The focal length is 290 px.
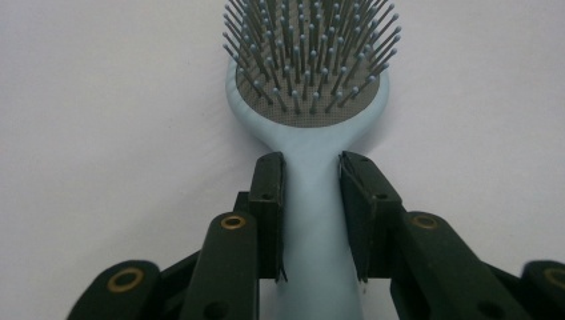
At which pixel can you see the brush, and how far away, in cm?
(313,127), 9.5 cm

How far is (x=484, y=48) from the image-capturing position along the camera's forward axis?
151 millimetres

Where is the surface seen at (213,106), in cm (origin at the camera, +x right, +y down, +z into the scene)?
(-3.5, -2.7, 14.6)

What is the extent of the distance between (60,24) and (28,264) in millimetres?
148

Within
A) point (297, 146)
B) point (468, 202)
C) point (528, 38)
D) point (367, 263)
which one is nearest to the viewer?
point (367, 263)

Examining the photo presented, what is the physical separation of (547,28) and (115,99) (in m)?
0.234

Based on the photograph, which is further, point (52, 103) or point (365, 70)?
point (52, 103)

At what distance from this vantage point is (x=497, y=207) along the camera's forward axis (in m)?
0.116

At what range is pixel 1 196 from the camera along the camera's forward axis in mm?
131

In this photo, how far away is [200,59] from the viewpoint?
16.1 centimetres

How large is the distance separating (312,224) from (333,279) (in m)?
0.015

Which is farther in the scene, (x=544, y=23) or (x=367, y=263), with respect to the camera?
(x=544, y=23)

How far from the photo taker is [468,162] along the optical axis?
0.125 m

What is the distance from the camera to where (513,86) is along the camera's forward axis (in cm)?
14.0

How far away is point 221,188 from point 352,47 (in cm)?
7.7

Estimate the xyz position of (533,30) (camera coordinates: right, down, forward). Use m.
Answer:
(0.135, -0.070, 0.155)

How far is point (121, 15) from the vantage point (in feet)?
0.598

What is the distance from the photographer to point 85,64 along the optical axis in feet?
0.542
